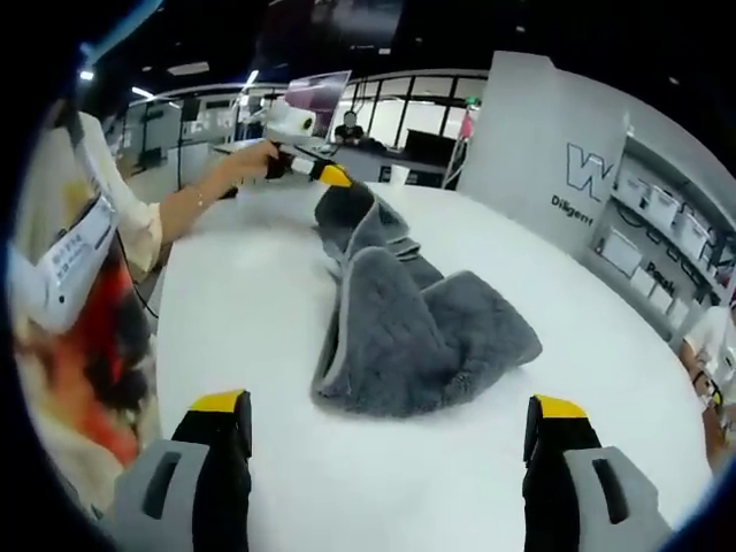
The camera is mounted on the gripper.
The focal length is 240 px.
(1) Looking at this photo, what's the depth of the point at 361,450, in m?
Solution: 0.152m.
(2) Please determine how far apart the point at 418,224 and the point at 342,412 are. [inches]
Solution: 19.2in.
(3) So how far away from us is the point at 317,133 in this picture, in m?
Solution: 0.596m.
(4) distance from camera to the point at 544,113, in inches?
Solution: 65.6in.
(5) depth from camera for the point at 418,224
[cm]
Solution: 57.4cm.
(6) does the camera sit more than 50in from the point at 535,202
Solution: Yes.
